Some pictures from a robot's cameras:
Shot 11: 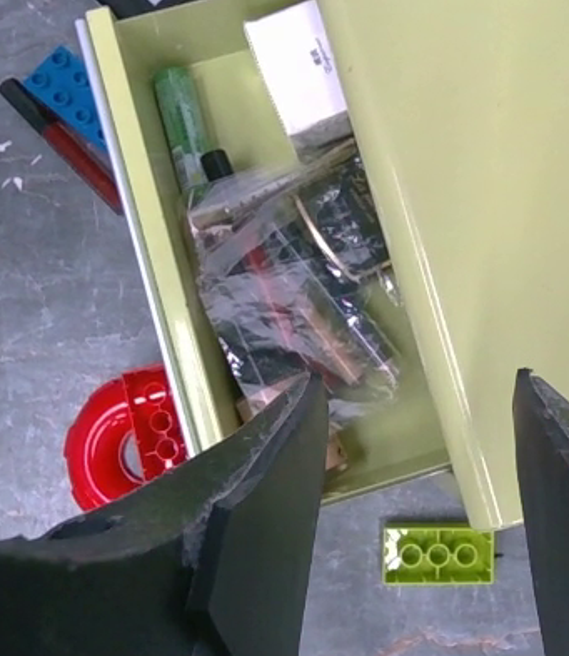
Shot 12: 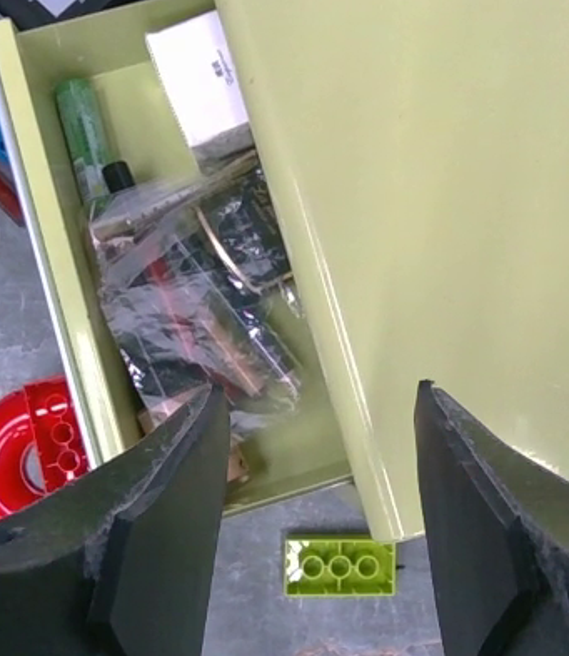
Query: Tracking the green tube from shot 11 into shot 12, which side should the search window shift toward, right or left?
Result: Left.
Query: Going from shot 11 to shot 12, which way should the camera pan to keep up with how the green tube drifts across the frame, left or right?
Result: Left.
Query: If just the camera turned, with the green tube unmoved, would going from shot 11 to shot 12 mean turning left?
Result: No.
